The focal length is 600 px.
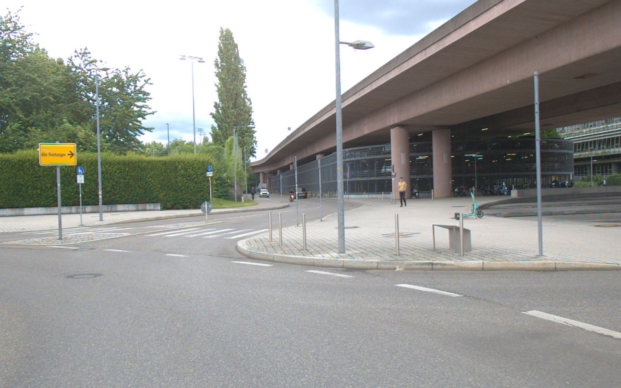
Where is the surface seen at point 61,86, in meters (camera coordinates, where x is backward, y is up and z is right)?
(-47.52, 8.10, -19.72)

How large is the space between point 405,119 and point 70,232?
40506mm

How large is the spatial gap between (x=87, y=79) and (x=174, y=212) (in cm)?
1259

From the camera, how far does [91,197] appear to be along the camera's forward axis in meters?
42.1

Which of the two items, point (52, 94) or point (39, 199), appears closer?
point (39, 199)

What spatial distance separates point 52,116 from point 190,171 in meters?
10.8

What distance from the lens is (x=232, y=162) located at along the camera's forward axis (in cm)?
6826

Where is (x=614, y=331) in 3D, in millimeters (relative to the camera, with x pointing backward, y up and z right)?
(-6644, -1447, 3368)

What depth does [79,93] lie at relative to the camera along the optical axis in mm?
46856

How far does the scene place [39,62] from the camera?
152ft

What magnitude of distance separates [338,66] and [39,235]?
18.1 metres

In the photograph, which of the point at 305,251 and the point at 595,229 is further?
the point at 595,229

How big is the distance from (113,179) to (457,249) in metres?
33.7

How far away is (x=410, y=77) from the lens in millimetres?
51382

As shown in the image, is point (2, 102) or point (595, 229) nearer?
point (595, 229)

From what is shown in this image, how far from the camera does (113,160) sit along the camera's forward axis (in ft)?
141

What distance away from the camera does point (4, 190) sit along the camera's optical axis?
128ft

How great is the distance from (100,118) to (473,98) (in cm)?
2890

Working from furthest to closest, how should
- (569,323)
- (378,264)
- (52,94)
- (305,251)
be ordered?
(52,94)
(305,251)
(378,264)
(569,323)

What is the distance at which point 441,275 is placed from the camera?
37.5ft

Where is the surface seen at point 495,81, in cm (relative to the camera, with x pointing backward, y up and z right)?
(-4241, 759, 1309)

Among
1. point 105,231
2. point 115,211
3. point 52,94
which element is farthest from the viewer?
point 52,94

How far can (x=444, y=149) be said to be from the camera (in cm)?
6568
